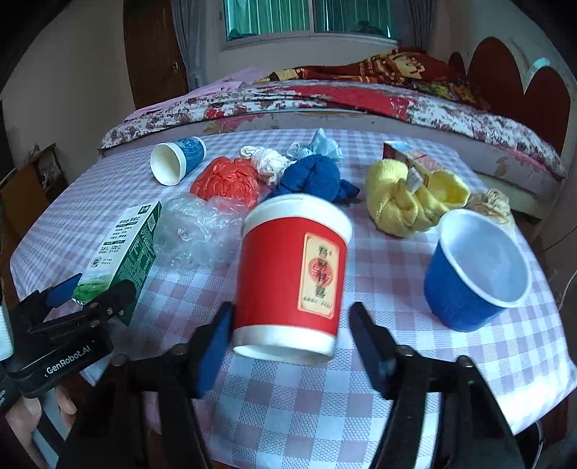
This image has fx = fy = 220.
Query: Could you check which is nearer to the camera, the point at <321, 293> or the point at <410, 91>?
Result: The point at <321, 293>
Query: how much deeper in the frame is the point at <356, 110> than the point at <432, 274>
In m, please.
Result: About 0.32 metres
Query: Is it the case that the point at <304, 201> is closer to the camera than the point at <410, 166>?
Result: Yes
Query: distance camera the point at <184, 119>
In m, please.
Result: About 0.51 metres
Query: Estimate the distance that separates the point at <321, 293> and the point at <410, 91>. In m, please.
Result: About 1.15 metres
